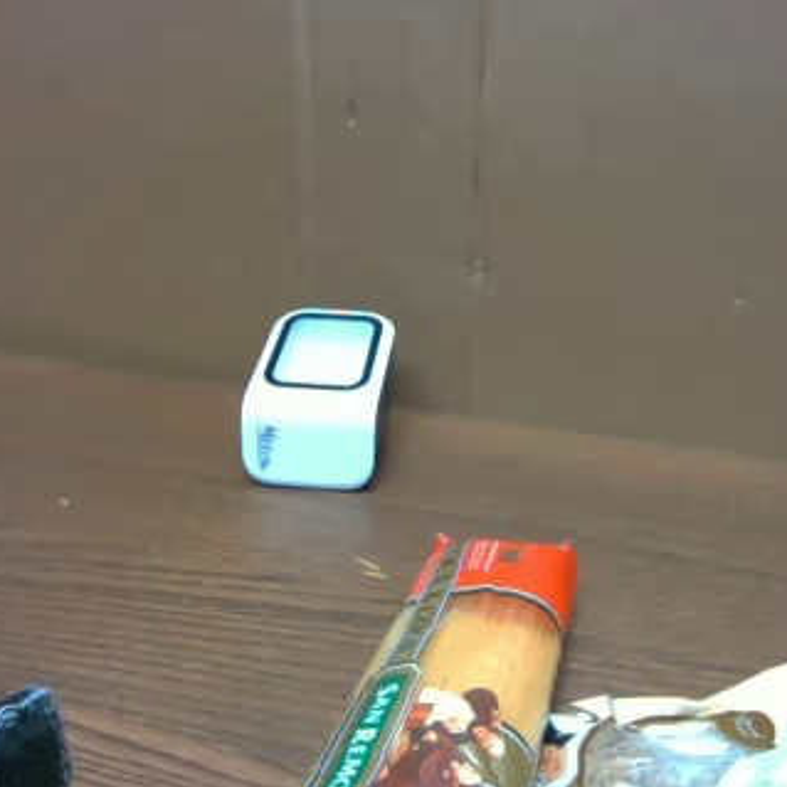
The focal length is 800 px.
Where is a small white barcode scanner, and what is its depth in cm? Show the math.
Position in the image: (314, 415)
Edges: (246, 391), (386, 405)
Apparent size = √((386 - 246)² + (405 - 391)²) = 141 px
True size ≈ 9.4 cm
Distance from the camera = focal length · true size / apparent size = 800 · 9.4 / 141 = 53.3 cm
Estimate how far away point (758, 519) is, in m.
0.523
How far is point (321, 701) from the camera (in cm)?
35.9
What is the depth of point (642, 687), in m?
0.375
